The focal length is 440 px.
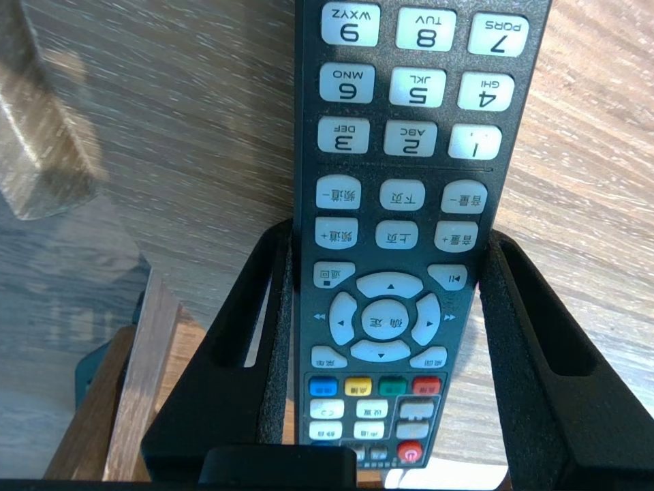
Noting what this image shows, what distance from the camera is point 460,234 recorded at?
0.383 ft

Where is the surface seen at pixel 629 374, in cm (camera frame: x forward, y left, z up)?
(16.9, -12.1, -5.1)

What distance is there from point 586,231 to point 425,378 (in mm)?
69

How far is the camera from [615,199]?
132 millimetres

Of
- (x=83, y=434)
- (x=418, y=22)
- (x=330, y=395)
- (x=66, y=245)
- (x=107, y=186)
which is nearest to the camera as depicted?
(x=418, y=22)

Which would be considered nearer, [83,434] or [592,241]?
[592,241]

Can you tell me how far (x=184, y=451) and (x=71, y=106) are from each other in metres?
0.08

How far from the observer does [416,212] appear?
114 millimetres

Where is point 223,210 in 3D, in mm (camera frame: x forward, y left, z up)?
(121, 27, 9)

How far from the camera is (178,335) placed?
0.19 meters

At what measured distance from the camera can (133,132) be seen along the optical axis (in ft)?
0.36

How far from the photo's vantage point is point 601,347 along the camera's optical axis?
16.1 centimetres

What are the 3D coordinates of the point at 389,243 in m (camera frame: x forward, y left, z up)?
(0.117, -0.017, 0.001)

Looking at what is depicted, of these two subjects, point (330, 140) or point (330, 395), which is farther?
point (330, 395)

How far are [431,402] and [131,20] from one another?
135 millimetres

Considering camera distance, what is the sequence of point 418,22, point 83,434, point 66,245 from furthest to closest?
point 66,245 → point 83,434 → point 418,22

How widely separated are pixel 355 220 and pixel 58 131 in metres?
0.07

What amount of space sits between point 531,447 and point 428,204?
0.06m

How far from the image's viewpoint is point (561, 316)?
0.315 ft

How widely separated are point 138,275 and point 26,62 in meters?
0.76

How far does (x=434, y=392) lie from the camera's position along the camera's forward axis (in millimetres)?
142

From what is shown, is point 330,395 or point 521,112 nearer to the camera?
point 521,112

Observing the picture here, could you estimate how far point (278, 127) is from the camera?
0.11 m
